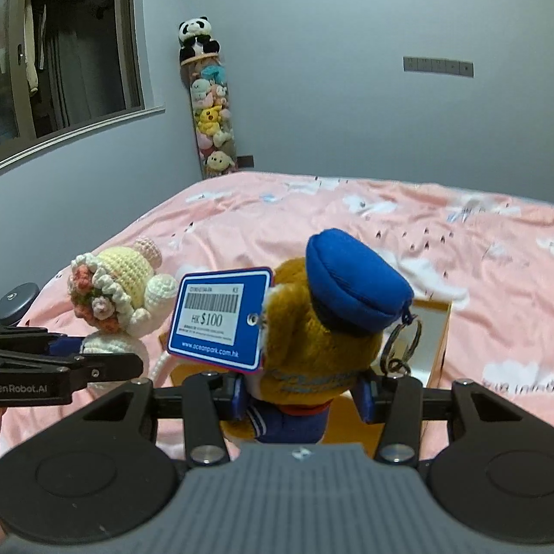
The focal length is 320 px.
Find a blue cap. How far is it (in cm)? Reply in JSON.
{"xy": [352, 284], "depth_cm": 8.8}
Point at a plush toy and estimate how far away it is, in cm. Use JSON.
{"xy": [331, 303], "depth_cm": 8.8}
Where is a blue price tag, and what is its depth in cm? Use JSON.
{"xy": [216, 319], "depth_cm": 10.7}
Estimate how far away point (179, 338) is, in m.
0.117
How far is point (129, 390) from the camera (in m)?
0.076
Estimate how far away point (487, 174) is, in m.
1.612
